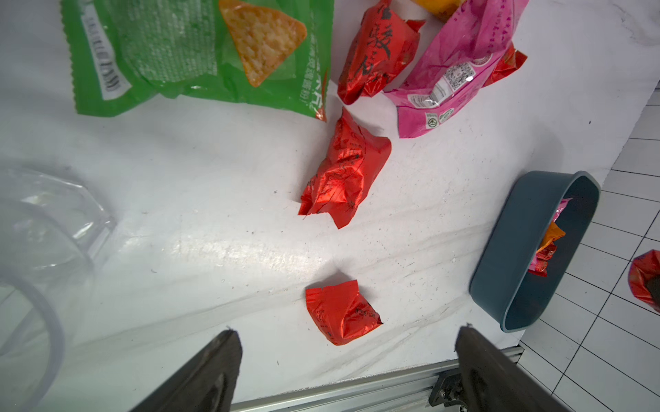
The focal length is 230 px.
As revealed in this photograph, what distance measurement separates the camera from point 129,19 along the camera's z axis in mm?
98

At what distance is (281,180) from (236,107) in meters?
0.058

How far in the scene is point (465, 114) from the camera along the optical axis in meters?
0.262

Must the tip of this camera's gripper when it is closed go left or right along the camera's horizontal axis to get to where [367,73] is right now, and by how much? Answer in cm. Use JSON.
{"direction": "right", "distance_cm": 2.0}

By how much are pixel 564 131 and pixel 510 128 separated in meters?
0.163

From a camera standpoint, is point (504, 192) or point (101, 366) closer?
point (101, 366)

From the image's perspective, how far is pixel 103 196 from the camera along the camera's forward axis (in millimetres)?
139

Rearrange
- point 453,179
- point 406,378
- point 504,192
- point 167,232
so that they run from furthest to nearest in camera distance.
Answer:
point 406,378 → point 504,192 → point 453,179 → point 167,232

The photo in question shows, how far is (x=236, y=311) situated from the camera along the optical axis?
20.5cm

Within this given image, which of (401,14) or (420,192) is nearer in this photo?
(401,14)

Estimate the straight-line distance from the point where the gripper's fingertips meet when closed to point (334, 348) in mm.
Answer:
219

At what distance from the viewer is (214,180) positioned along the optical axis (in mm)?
164

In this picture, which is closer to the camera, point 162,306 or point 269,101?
point 269,101

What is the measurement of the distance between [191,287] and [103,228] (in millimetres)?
67

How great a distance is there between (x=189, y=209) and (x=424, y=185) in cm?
23.1

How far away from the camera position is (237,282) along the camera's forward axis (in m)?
0.197

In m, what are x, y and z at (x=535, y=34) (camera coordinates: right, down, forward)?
(0.237, -0.192, 0.276)

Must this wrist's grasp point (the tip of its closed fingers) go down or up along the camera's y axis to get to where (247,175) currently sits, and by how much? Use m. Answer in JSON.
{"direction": "up", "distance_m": 0.072}

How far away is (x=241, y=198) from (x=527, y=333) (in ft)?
2.749

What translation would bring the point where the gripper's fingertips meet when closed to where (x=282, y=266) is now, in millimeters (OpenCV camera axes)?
(-50, 2, 118)

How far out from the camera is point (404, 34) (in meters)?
0.150

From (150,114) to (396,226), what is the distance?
0.233 m

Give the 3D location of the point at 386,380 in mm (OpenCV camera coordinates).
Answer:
(78, 255, 360)

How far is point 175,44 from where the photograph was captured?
0.108 m

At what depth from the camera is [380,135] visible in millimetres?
218

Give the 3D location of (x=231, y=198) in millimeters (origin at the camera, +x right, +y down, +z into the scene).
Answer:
(-79, -5, 174)

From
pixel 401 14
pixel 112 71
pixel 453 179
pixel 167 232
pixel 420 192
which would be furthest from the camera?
pixel 453 179
